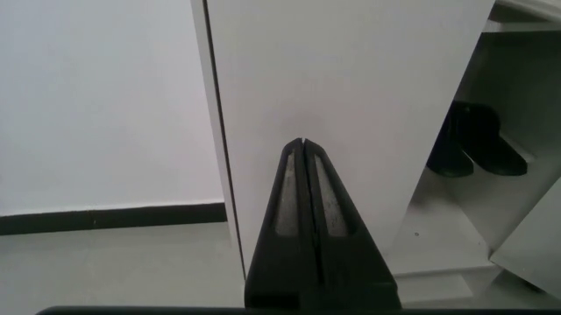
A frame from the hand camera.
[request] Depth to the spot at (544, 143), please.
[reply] 40.4 centimeters
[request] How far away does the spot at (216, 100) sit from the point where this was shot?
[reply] 24.0 centimeters
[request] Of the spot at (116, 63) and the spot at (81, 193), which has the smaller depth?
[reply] The spot at (116, 63)
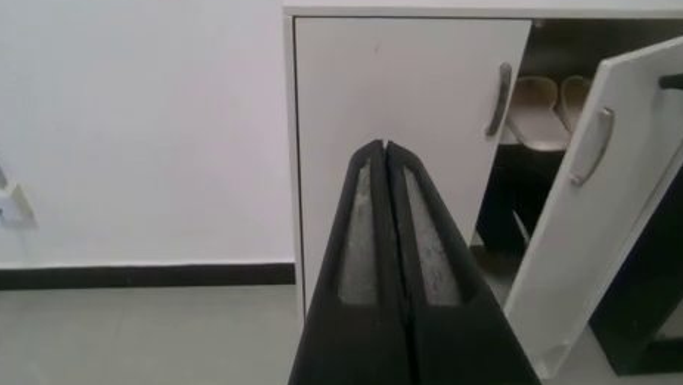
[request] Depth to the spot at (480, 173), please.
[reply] 56.2 centimeters
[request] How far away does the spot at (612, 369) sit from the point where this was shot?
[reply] 94.6 centimeters
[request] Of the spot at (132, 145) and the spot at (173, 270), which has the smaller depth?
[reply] The spot at (132, 145)
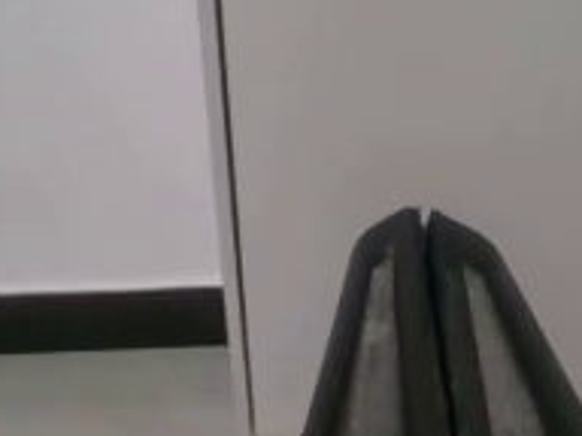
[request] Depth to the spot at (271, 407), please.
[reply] 63.7 centimeters
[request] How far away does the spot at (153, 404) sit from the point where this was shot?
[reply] 87.7 centimeters
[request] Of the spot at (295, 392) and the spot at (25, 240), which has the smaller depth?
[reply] The spot at (295, 392)
